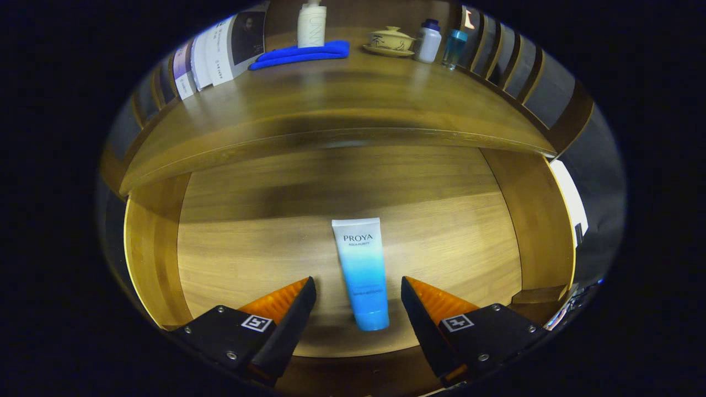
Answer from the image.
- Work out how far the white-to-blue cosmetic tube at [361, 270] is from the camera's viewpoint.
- Somewhere near 14.7 centimetres.
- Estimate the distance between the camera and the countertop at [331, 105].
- Approximately 9.9 centimetres.
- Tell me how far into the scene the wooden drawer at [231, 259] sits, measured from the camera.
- Estimated at 15.6 centimetres.
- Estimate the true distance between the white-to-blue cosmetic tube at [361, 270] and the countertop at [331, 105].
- They're about 14.8 centimetres apart.
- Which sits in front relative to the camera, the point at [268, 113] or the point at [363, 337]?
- Closer: the point at [268, 113]
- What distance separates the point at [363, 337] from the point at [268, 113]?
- It's about 24.0 centimetres.
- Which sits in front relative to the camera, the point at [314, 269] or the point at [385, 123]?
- It looks like the point at [385, 123] is nearer.
